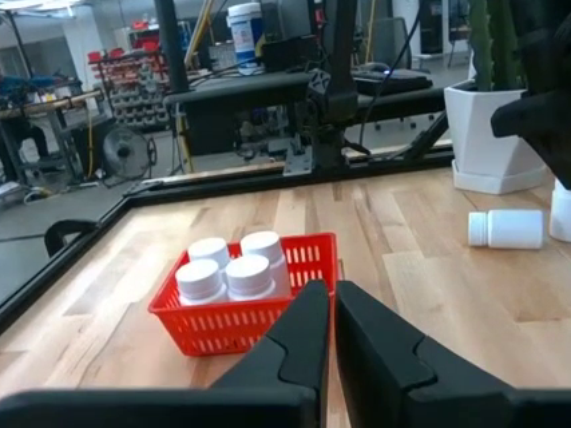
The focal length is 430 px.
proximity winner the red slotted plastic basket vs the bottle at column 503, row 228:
The red slotted plastic basket.
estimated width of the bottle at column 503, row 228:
37 millimeters.
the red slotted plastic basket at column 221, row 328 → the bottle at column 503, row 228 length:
291 millimeters.
